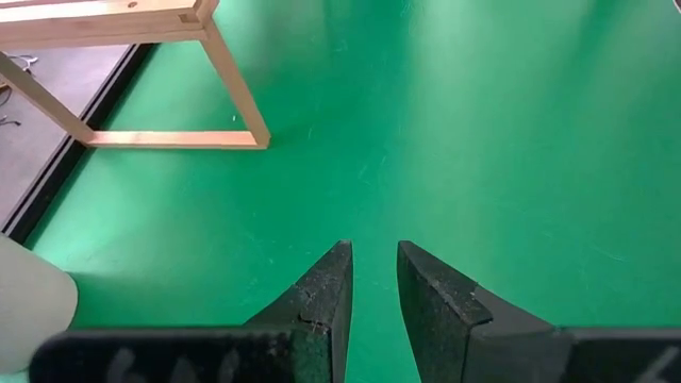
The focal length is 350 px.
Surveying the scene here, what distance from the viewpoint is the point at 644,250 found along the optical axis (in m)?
0.271

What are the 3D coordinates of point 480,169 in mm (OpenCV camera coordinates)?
(132, -24, 332)

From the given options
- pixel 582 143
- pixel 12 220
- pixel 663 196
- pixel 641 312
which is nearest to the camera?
pixel 641 312

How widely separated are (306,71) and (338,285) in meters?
0.415

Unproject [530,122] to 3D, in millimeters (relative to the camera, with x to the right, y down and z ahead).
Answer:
(192, -74, 352)

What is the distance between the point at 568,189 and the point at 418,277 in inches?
11.59

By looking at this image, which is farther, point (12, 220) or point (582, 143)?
point (12, 220)

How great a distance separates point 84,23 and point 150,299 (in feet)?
0.777

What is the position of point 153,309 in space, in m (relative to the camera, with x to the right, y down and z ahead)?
(-0.171, 0.103, 0.308)

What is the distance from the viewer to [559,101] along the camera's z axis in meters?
0.362

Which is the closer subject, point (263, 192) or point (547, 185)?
point (547, 185)

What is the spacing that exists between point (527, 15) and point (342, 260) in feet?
1.616

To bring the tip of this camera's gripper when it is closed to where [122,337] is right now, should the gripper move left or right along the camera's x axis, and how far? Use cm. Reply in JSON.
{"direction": "left", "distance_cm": 3.3}

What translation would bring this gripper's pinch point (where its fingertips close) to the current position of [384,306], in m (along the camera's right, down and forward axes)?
(0.023, 0.072, 0.170)

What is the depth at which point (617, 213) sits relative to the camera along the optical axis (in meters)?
0.289

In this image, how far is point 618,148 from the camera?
1.055ft

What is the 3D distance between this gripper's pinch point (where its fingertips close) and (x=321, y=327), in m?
0.054

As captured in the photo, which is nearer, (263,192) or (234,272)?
(234,272)

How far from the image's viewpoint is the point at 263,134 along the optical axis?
377 millimetres

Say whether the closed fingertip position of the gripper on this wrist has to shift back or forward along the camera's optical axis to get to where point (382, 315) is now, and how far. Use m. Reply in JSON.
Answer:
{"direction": "forward", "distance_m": 0.167}

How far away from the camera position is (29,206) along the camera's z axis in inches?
14.96

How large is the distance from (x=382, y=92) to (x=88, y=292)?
0.370m

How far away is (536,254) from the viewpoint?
0.282 metres

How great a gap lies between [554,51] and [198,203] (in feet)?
1.442

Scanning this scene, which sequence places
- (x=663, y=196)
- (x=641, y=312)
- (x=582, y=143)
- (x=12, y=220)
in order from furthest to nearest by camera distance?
(x=12, y=220) → (x=582, y=143) → (x=663, y=196) → (x=641, y=312)

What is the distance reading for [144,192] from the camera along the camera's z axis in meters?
0.382

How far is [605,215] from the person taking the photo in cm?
29.0
